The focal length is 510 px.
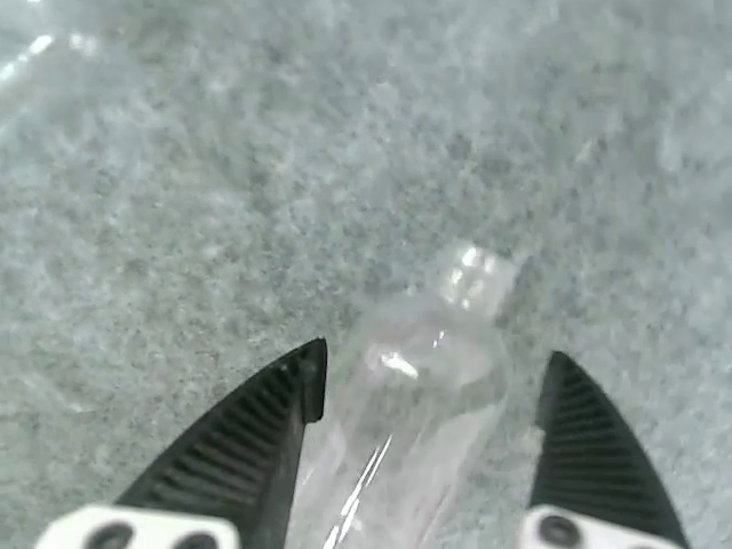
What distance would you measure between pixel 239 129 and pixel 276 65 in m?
0.017

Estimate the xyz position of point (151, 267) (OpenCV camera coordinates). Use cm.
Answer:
(-5.7, -0.2, 13.0)

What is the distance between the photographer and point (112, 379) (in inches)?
5.39

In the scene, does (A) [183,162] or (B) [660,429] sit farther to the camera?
(B) [660,429]

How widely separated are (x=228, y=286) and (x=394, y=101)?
0.063 metres

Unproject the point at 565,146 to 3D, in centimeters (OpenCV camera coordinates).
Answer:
(5.0, -3.4, 13.7)

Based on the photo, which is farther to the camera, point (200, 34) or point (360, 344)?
point (360, 344)

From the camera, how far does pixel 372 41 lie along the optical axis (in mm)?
123

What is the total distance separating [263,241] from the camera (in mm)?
132

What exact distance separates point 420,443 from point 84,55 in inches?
5.25

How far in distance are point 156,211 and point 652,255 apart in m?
0.136

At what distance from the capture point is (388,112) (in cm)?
12.8

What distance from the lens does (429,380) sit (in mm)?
149

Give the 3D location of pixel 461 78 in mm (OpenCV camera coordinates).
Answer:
(21, -49, 128)

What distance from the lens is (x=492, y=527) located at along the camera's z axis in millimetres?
170

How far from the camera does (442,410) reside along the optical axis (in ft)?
0.502

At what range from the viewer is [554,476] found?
0.300ft

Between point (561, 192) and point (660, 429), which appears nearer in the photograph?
point (561, 192)

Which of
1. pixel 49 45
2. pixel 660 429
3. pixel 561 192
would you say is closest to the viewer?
pixel 49 45

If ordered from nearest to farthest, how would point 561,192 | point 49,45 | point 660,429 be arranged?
point 49,45 < point 561,192 < point 660,429

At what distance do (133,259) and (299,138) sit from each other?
5.1 centimetres

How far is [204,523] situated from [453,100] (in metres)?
0.106

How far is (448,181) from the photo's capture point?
0.443ft
